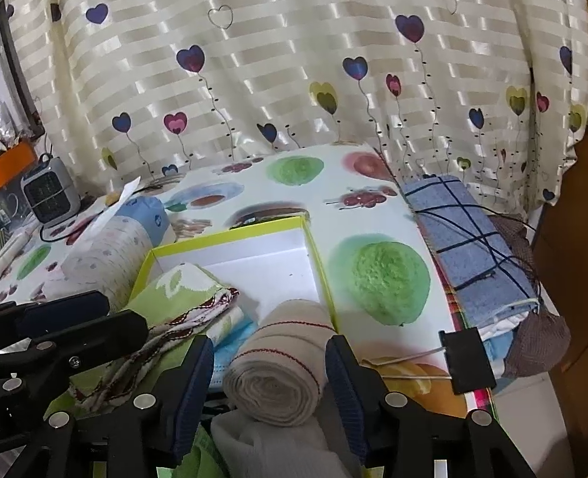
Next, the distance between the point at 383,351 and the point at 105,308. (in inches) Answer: 7.1 inches
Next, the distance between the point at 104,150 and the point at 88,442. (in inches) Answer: 28.1 inches
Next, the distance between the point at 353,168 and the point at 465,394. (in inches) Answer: 12.5 inches
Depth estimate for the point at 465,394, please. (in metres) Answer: 0.146 metres
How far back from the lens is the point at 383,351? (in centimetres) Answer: 18.5 centimetres
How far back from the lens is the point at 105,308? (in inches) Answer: 5.9 inches
